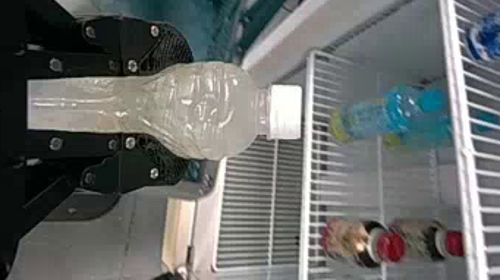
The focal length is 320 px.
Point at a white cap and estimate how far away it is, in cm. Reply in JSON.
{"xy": [285, 94], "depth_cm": 16.3}
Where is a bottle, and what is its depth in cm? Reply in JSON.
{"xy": [198, 106], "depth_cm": 14.7}
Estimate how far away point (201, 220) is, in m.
0.880
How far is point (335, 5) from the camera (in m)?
0.480
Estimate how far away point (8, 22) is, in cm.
8.8
